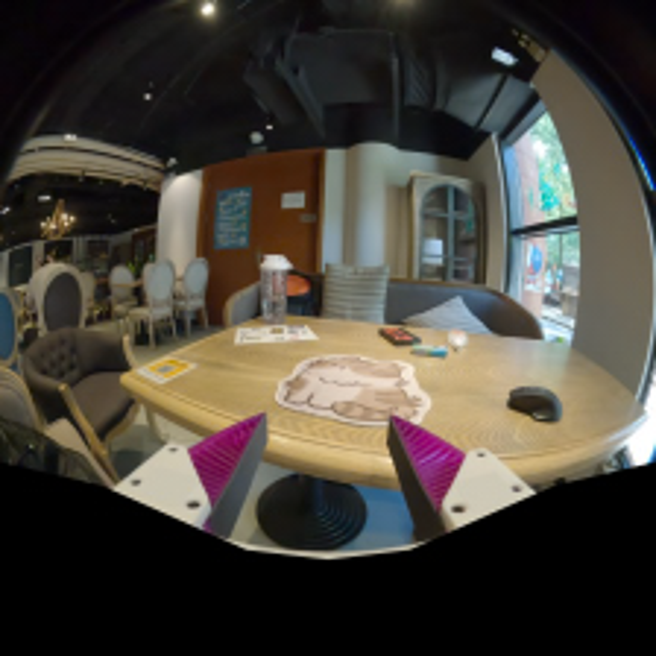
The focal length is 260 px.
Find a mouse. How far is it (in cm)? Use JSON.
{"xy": [534, 402], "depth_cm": 28.5}
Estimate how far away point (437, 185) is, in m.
2.180
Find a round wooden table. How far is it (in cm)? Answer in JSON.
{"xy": [177, 411], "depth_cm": 33.2}
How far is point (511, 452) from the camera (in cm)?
22.5
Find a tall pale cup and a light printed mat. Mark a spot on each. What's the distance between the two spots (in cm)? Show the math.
Tall pale cup: pixel (273, 285), depth ~ 78.7 cm
Light printed mat: pixel (352, 388), depth ~ 41.8 cm
Difference across the image ~ 31.4 cm
Depth difference = 78.7 - 41.8 = 36.9 cm
Straight-line distance = sqrt(difference across the image**2 + depth difference**2) = sqrt(31.4**2 + 36.9**2) = 48.5 cm
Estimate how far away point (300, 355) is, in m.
0.559
